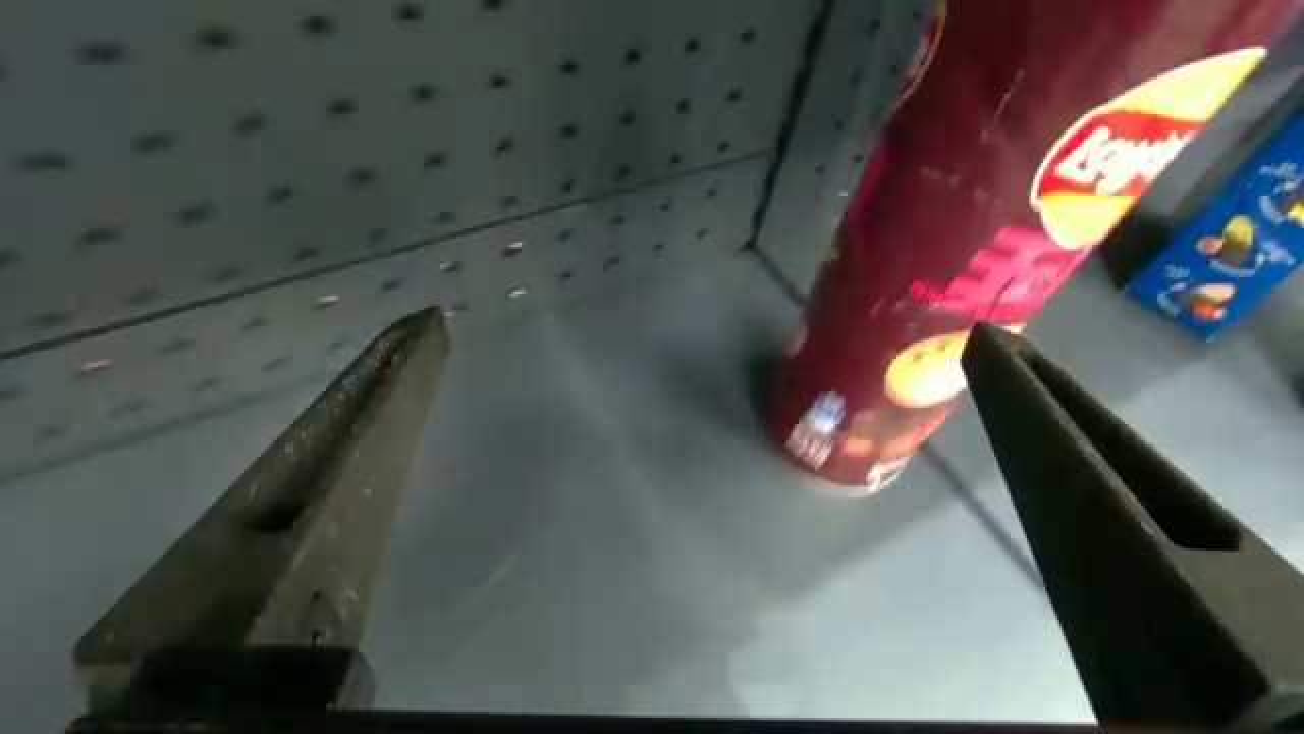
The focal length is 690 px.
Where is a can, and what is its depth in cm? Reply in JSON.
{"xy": [1062, 92], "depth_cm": 15.3}
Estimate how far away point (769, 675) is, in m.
0.236
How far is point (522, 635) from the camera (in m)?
0.234
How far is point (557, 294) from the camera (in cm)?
31.5
